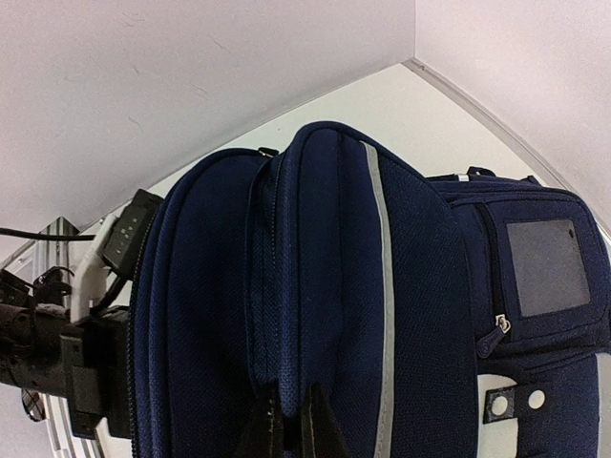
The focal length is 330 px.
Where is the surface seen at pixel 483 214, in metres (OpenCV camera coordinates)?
(0.157, -0.013, 0.250)

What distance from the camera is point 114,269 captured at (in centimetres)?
16.6

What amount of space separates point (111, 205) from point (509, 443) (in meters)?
0.647

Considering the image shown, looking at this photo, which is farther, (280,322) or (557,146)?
(557,146)

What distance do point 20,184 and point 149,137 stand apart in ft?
0.784

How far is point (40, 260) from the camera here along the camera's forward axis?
18.92 inches

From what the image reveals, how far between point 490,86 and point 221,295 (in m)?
0.541

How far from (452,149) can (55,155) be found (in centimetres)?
59.8

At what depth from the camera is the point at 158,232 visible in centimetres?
9.8

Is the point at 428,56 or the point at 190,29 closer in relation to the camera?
the point at 190,29

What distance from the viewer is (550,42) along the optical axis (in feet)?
0.943

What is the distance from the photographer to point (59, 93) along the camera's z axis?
343 millimetres

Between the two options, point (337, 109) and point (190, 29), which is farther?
point (337, 109)

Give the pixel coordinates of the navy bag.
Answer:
(325, 267)

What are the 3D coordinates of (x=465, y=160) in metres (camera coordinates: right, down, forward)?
(0.236, -0.098, 0.419)

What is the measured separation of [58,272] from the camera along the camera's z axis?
455 millimetres

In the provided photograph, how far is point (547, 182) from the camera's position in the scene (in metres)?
0.383

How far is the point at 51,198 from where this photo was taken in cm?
45.2
